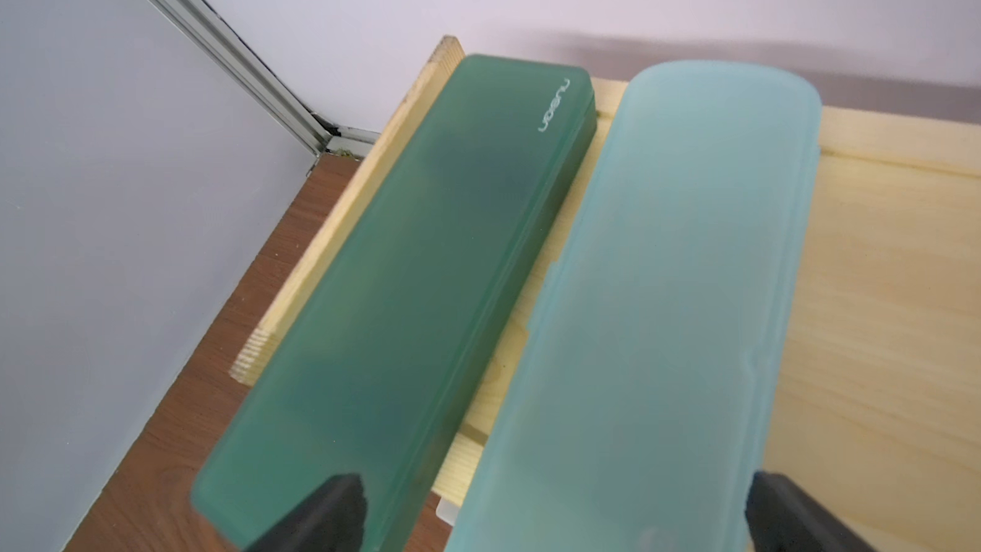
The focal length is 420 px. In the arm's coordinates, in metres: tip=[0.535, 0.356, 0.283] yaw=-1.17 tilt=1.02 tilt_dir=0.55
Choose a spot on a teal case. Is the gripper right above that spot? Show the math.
Teal case: pixel (600, 535)
Where the gripper would land: (561, 505)
Gap right in the picture ≈ 0.010 m
Gap up in the picture ≈ -0.007 m
Picture right, in the arm's axes = (cos(yaw), sin(yaw)) = (cos(-1.17), sin(-1.17)) = (0.390, -0.921)
Picture up, in the arm's axes = (-sin(yaw), cos(yaw)) = (0.921, 0.390)
Move = gap right * picture right + gap up * picture up = 0.010 * (0.390, -0.921) + (-0.007) * (0.921, 0.390) = (-0.003, -0.012) m
Target = tip + move = (0.535, 0.356) + (-0.003, -0.012) = (0.532, 0.344) m
Distance to move = sqrt((-0.003)^2 + (-0.012)^2) = 0.012 m
Lined up (within 0.02 m)? 0.012 < 0.02, so yes
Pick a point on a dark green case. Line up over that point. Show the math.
Dark green case: pixel (361, 396)
Where the gripper would land: (561, 505)
Gap right in the picture ≈ -0.066 m
Gap up in the picture ≈ 0.030 m
Picture right, in the arm's axes = (cos(yaw), sin(yaw)) = (cos(-1.17), sin(-1.17)) = (0.390, -0.921)
Picture up, in the arm's axes = (-sin(yaw), cos(yaw)) = (0.921, 0.390)
Move = gap right * picture right + gap up * picture up = -0.066 * (0.390, -0.921) + 0.030 * (0.921, 0.390) = (0.002, 0.072) m
Target = tip + move = (0.535, 0.356) + (0.002, 0.072) = (0.537, 0.428) m
Distance to move = sqrt(0.002^2 + 0.072^2) = 0.072 m
Lined up before moving (within 0.02 m)? 0.072 >= 0.02, so no
